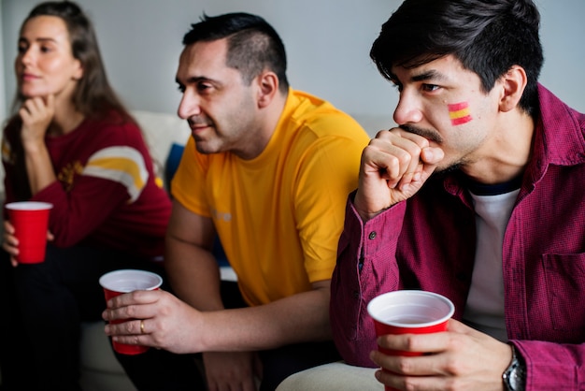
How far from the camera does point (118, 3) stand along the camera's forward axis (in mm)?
3090

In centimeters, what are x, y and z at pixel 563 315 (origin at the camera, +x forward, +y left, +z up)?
(114, -46, -20)

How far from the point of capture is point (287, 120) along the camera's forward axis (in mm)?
1714

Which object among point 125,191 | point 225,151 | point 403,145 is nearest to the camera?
point 403,145

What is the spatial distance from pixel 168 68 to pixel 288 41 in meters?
0.66

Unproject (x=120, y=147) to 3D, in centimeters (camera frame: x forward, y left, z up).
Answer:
(210, 54, 15)

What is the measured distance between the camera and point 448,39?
3.73 feet

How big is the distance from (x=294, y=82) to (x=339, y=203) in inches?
50.5

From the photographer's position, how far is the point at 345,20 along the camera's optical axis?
2.47m

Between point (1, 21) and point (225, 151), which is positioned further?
point (1, 21)

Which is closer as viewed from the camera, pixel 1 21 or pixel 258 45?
pixel 258 45

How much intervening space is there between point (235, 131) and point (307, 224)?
37cm

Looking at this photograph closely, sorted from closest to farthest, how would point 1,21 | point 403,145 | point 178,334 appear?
point 403,145 → point 178,334 → point 1,21

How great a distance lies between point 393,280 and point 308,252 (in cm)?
23

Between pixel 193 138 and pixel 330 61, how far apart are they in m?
0.95

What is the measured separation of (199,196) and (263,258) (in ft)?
0.97

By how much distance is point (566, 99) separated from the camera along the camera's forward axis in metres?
2.10

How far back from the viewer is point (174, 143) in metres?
2.69

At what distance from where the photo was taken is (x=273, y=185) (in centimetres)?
163

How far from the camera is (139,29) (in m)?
3.05

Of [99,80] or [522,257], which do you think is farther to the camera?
[99,80]

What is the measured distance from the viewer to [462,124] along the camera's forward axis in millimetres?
1173

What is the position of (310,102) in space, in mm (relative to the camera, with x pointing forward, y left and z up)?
(1776, -48, 246)
